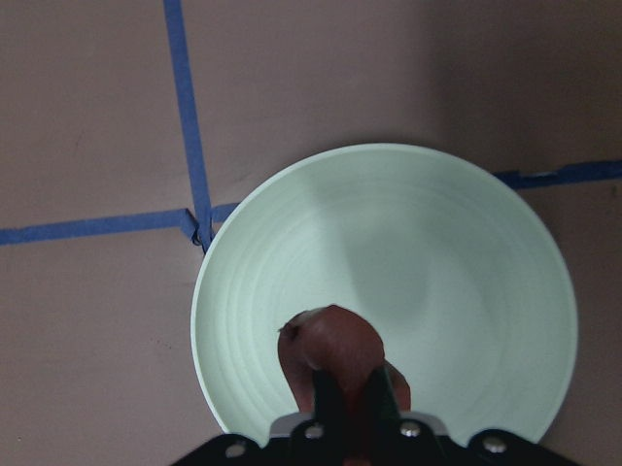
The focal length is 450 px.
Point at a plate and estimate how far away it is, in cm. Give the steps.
Position in the image: (400, 233)
Edge pixels: (195, 293), (573, 294)
Size in the image = √((573 - 195)² + (294 - 293)²) = 378 px
Physical size ≈ 19.0 cm
Depth = focal length · physical size / size in the image = 450 · 19.0 / 378 = 22.6 cm
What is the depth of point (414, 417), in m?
0.121
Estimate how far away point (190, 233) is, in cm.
26.2
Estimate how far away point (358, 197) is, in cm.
24.4
